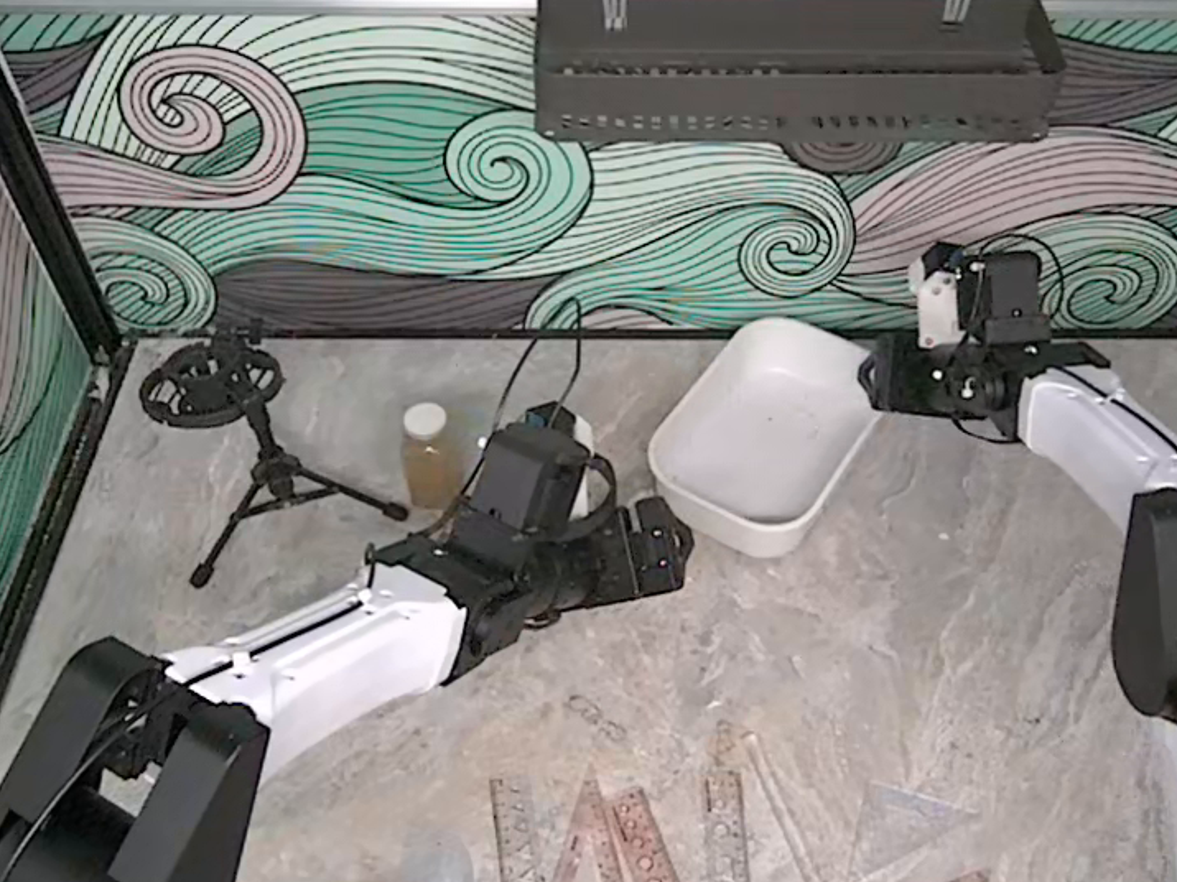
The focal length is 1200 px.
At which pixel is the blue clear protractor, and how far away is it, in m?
(435, 877), 0.883 m
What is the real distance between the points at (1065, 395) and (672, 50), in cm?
42.3
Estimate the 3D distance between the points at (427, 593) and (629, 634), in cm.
39.1
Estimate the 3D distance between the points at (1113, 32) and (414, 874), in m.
0.892
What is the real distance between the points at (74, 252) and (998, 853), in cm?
99.9
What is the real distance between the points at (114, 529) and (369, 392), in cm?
26.8
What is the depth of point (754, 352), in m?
1.165
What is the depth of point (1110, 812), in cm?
91.4
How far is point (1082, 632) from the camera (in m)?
1.016
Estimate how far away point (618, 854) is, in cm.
88.7
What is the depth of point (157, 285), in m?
1.243
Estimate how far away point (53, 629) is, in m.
1.023
